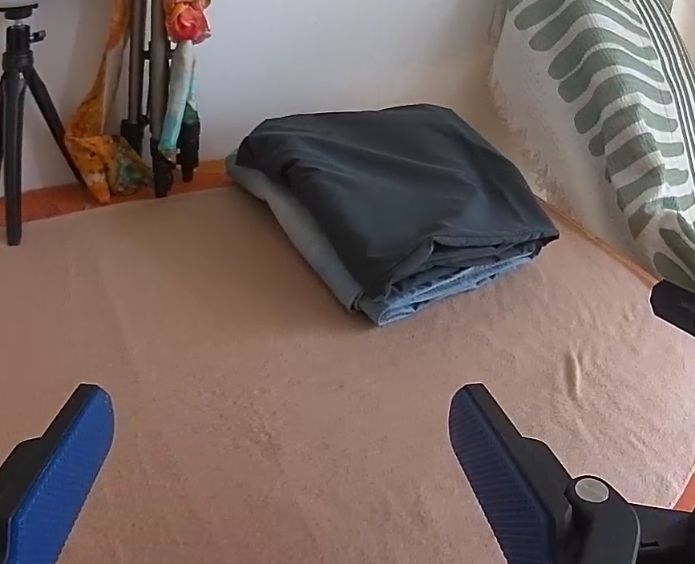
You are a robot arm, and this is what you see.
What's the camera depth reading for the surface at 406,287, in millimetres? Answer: 388 mm.
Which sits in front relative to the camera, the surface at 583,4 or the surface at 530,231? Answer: The surface at 530,231 is closest.
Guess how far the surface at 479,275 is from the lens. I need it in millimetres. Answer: About 450 mm from the camera.
